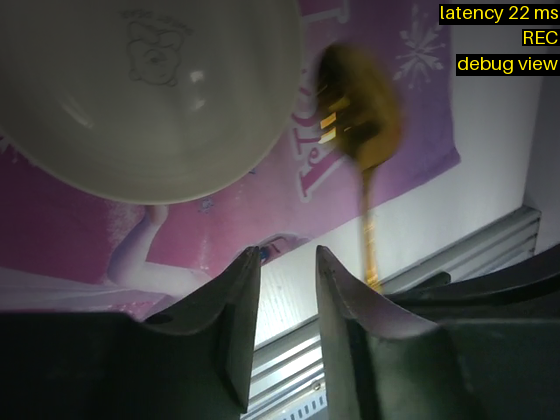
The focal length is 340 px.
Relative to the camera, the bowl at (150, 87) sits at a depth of 0.23 metres.
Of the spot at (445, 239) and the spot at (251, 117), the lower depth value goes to the spot at (251, 117).
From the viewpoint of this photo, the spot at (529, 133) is 0.46 metres away.
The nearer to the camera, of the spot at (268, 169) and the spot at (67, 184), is the spot at (67, 184).
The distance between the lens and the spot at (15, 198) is 0.22 metres.
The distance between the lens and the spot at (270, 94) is 0.26 metres.
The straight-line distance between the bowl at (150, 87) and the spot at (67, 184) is 0.09 metres.
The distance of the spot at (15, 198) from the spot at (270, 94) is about 0.19 metres.
